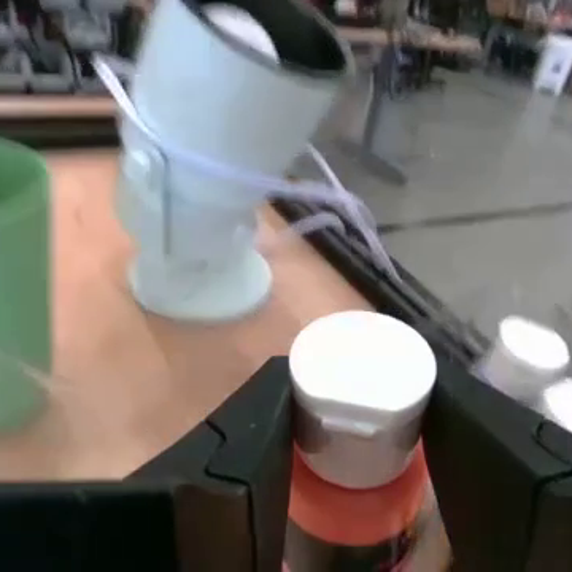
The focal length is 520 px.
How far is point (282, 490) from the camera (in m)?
0.081
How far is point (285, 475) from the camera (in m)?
0.084
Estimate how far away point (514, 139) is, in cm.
399.7
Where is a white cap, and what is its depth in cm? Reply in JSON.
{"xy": [361, 356], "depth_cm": 9.4}
